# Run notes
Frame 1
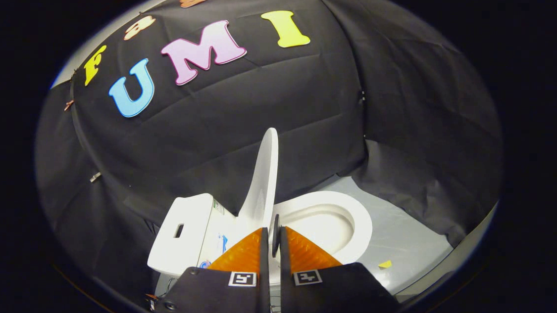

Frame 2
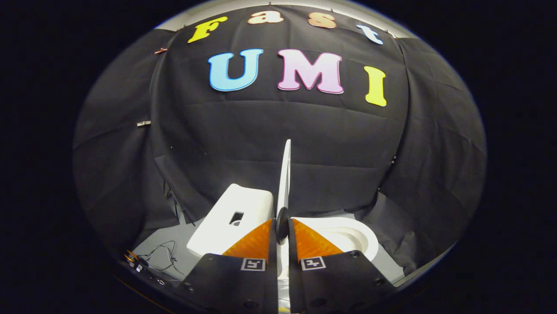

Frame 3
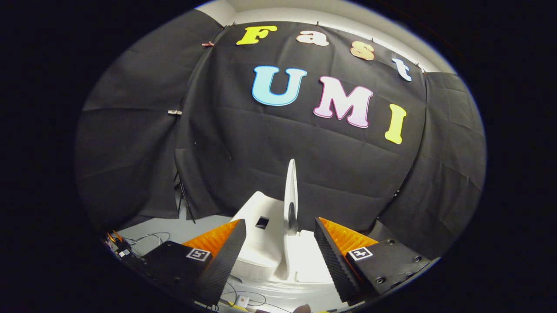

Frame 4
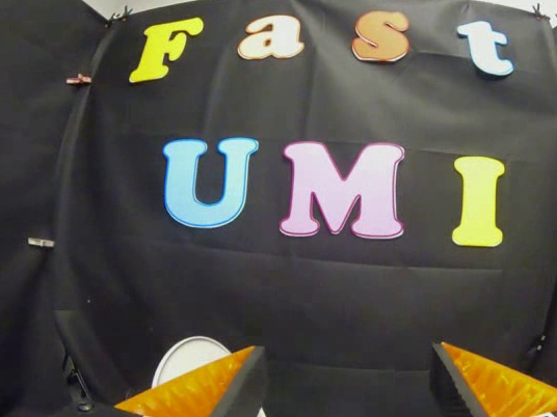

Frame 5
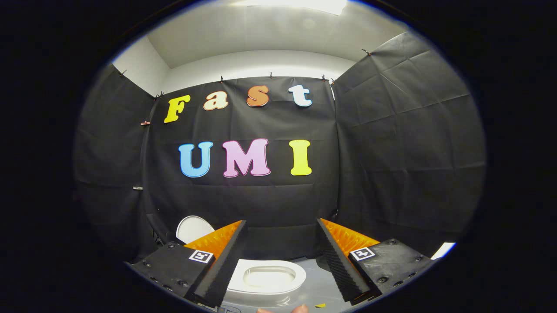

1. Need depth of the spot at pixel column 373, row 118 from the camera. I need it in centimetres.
75.7cm.
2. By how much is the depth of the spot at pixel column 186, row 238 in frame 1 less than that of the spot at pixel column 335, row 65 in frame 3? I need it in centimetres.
34.1cm.
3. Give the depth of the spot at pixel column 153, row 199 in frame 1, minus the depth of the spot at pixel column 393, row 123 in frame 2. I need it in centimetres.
20.7cm.
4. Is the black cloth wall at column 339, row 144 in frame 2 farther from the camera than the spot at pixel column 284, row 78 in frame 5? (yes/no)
No.
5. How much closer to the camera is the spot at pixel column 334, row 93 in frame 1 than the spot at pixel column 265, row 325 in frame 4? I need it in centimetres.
23.3cm.
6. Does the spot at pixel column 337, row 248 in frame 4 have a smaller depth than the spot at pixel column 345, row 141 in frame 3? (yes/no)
No.
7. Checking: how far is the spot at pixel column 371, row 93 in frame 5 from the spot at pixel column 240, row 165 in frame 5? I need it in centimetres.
116.3cm.
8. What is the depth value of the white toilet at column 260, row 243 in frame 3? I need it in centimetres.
34.4cm.
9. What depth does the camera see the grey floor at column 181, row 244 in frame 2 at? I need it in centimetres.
74.1cm.
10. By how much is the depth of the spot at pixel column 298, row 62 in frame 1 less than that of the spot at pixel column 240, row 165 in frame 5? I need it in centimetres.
39.0cm.
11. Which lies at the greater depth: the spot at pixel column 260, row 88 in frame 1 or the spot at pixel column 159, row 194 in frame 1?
The spot at pixel column 159, row 194 in frame 1.
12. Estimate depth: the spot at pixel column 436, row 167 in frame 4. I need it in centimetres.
92.1cm.
